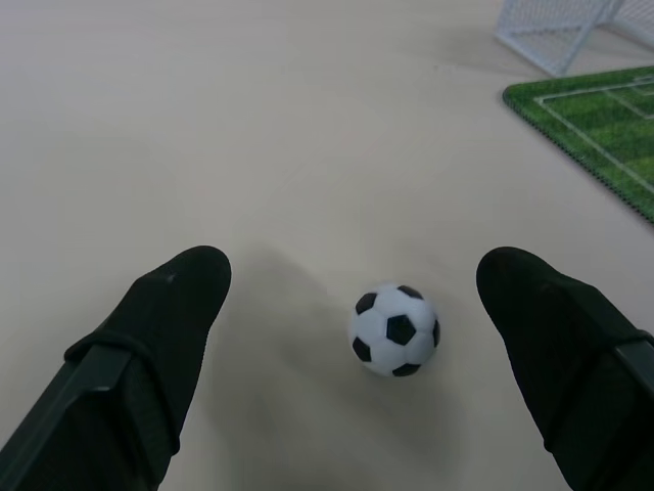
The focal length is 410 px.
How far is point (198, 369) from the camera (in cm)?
8.6
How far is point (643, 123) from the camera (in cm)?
19.2
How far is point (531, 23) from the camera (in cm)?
26.0
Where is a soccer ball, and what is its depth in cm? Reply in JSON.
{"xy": [394, 328], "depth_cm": 10.0}
